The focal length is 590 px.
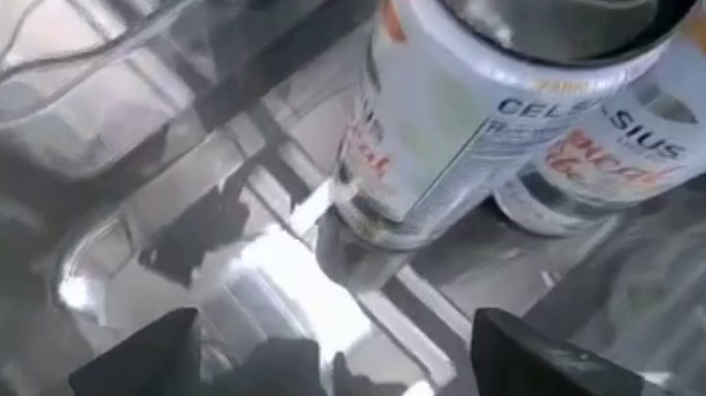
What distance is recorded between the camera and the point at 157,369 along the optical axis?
0.251 feet

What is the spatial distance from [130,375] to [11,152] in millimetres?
223

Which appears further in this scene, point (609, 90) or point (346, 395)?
point (346, 395)

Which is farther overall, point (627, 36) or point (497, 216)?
point (497, 216)

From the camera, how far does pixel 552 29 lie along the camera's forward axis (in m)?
0.110

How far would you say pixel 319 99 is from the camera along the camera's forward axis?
0.274m

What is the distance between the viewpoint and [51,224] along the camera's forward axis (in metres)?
0.243

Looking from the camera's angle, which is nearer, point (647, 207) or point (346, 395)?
point (346, 395)

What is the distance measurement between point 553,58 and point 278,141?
171 mm

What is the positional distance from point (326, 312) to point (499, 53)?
0.518 feet

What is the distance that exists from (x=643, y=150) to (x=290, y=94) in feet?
0.496

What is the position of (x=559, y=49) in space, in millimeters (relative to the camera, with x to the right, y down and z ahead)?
(36, -26, 110)

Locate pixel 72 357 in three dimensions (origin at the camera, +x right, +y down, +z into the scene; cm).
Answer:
(-11.7, 6.6, 22.8)

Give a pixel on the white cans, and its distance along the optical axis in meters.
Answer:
[487,72], 0.114 meters

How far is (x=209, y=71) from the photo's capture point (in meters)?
0.273

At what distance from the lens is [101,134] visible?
25.8 cm

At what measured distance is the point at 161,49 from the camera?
0.273m

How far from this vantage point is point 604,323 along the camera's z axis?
25.9 cm
